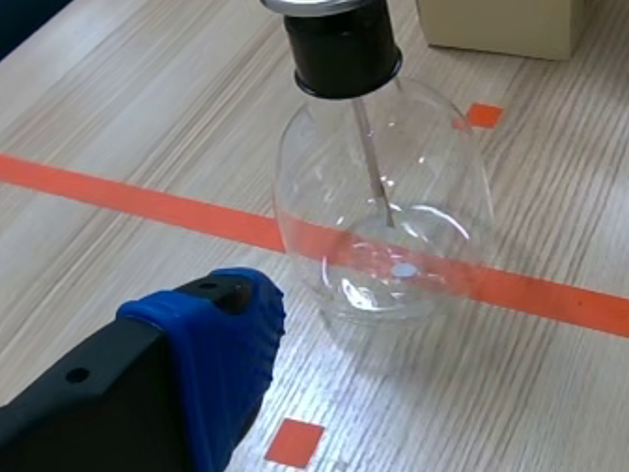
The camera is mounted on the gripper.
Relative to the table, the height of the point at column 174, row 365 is 19.1 cm.
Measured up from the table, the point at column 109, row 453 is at 19.5 cm.
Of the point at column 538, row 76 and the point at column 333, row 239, the point at column 333, row 239 is higher.
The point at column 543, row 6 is 3.5 cm above the table.
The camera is 26.9 cm above the table.
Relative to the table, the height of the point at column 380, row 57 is 12.3 cm.
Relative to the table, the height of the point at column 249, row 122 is 0.0 cm.
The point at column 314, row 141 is 9.6 cm above the table.
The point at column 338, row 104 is 11.1 cm above the table.
